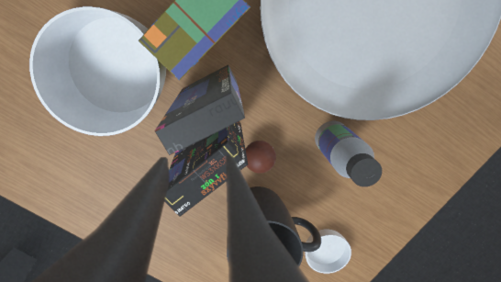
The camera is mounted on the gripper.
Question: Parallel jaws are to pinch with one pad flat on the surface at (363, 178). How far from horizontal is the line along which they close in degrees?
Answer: 90°.

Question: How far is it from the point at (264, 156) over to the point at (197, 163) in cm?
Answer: 11.1 centimetres.

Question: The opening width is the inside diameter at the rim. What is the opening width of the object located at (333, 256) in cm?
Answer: 5.9 centimetres.

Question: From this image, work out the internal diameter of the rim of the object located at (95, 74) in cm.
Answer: 12.2 centimetres.

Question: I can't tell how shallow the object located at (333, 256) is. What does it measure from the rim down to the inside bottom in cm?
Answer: 1.4 centimetres.

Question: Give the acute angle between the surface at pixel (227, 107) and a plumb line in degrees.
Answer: 90°.

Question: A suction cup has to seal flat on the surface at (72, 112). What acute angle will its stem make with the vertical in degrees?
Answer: 87°.

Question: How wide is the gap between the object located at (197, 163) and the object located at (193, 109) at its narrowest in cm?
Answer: 2.3 centimetres.

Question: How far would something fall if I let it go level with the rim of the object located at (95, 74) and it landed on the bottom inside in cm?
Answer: 6.4 centimetres.

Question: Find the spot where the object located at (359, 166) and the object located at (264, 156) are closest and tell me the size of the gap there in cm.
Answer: 5.4 centimetres.

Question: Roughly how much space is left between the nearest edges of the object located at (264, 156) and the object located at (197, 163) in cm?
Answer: 2.3 centimetres.

